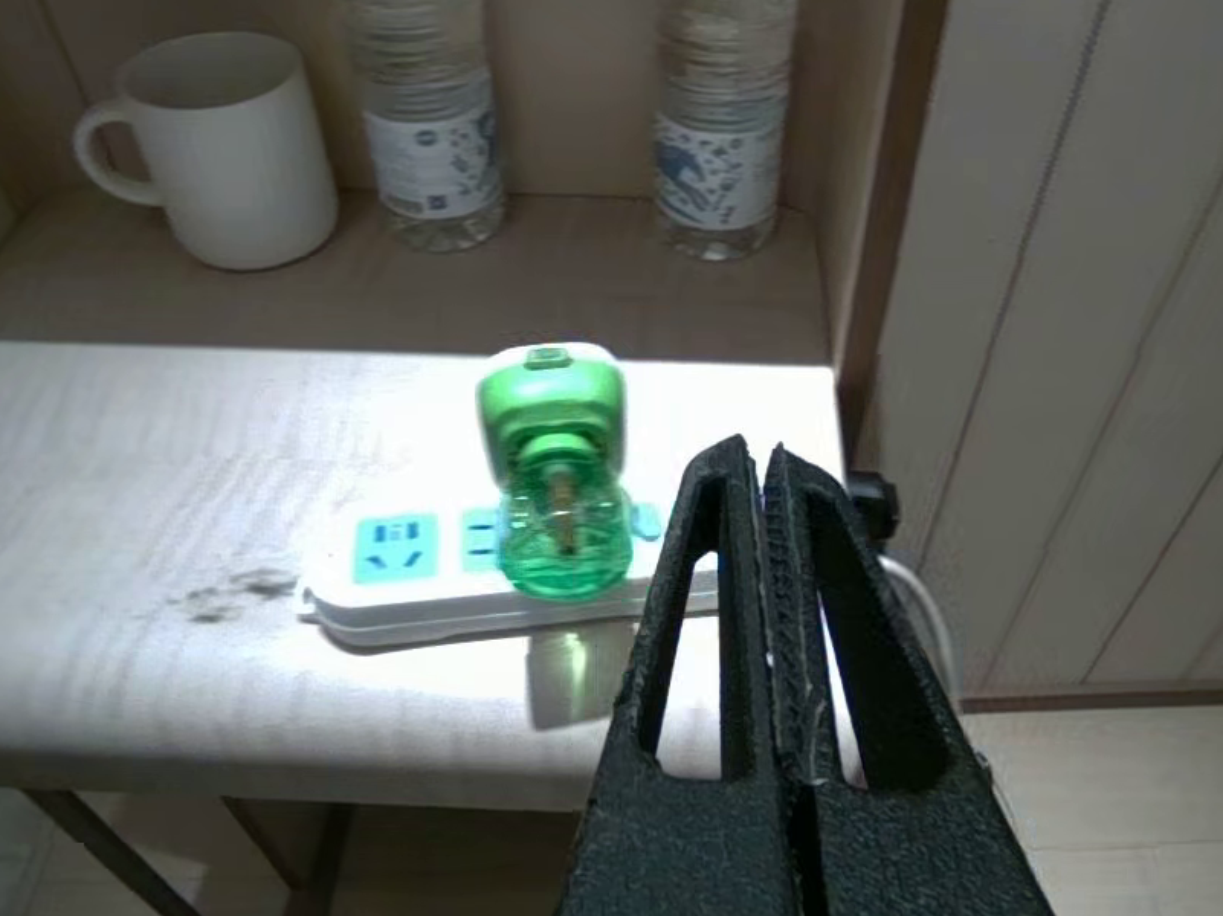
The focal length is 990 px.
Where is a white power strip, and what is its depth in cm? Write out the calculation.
Position in the image: (408, 587)
Edge pixels: (479, 497), (490, 633)
Span in pixels = sqrt((490 - 479)^2 + (633 - 497)^2) = 136 px
Actual span: about 5.5 cm
Distance = focal length * actual span / span in pixels = 990 * 5.5 / 136 = 40.0 cm
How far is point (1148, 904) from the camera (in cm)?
108.2
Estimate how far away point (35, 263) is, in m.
0.55
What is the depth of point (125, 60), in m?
0.54
